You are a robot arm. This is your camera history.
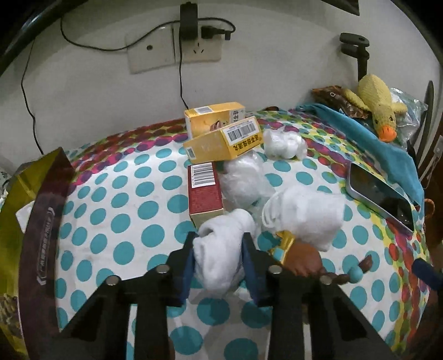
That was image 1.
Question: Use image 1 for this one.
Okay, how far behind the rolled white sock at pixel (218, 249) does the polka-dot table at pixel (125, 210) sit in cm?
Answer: 7.3 centimetres

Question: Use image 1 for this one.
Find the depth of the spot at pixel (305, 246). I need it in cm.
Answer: 10.0 centimetres

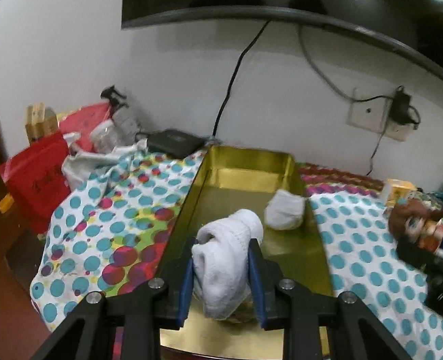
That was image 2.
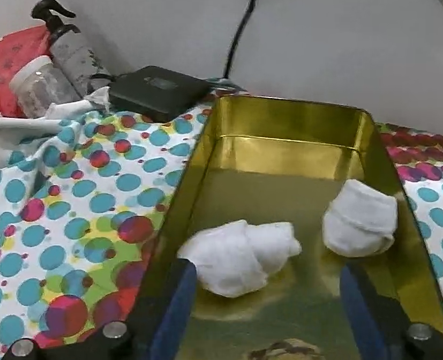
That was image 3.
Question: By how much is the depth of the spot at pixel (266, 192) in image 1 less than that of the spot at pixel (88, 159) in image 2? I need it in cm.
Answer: 22.6 centimetres

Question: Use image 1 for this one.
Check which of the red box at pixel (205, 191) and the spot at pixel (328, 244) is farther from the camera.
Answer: the red box at pixel (205, 191)

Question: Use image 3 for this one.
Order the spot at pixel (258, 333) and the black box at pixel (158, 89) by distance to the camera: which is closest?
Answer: the spot at pixel (258, 333)

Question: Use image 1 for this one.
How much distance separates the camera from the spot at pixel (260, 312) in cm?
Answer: 10.3 centimetres

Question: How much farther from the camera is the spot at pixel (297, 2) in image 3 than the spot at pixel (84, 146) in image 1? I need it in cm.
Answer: 7.4 centimetres

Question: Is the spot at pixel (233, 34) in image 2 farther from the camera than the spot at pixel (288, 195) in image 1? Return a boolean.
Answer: true

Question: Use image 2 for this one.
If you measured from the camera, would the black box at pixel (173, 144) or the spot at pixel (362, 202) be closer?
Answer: the spot at pixel (362, 202)

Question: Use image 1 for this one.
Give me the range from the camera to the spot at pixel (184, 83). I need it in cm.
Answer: 27.4 centimetres

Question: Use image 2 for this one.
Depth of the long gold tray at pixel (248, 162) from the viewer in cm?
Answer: 39.7 centimetres

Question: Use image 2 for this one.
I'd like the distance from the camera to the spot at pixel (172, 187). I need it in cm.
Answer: 36.0 centimetres

